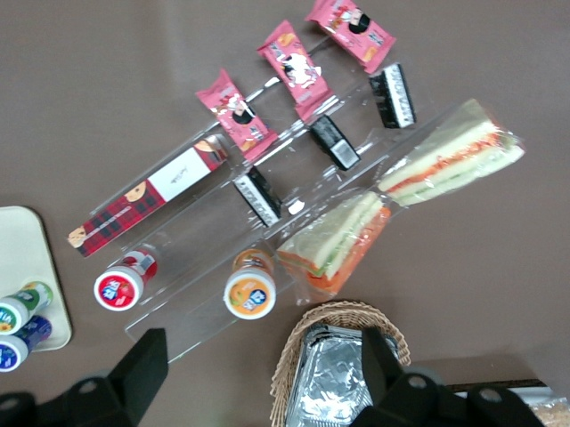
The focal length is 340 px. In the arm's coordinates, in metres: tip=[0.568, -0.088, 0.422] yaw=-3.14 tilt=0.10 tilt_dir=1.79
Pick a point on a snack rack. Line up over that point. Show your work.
Snack rack: pixel (294, 190)
Spot straight below the gripper: (277, 202)
Error right in the picture ≈ 0.026 m
Error up in the picture ≈ -0.003 m
Picture right, in the arm's axes = (cos(yaw), sin(yaw)) = (cos(-3.14), sin(-3.14)) = (-1.000, -0.002)
Picture up, in the arm's axes = (-sin(yaw), cos(yaw)) = (0.002, -1.000)
Move = error right * picture right + error up * picture up = 0.026 * (-1.000, -0.002) + (-0.003) * (0.002, -1.000) = (-0.026, 0.003) m
New position = tip + move = (0.568, -0.088) + (-0.026, 0.003) = (0.542, -0.085) m
Length of the move = sqrt((-0.026)^2 + 0.003^2) = 0.026 m
Already lined up (within 0.02 m)? 0.026 >= 0.02, so no
